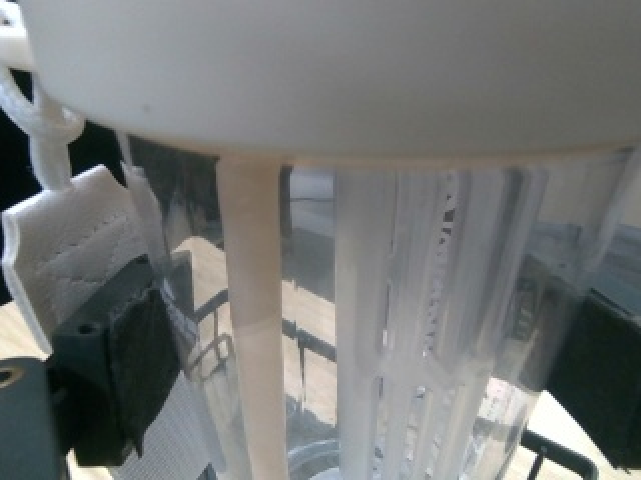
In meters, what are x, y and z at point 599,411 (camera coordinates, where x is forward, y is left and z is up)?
(0.077, -0.049, -0.030)

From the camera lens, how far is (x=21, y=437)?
51 mm

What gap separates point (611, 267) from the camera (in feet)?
5.62

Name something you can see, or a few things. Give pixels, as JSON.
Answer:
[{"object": "pale straw", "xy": [253, 301]}, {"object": "tumbler", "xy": [429, 301]}, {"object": "white fabric tag", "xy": [63, 257]}]

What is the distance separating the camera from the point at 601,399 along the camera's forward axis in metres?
0.08

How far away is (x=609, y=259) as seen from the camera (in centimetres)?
176.6

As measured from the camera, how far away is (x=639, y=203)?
1342 millimetres

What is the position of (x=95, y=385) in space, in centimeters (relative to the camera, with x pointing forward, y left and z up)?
(6.6, 3.5, -2.2)

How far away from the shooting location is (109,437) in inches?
2.72

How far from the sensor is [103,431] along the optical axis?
2.70 inches

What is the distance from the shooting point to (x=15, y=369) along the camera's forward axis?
0.06 m
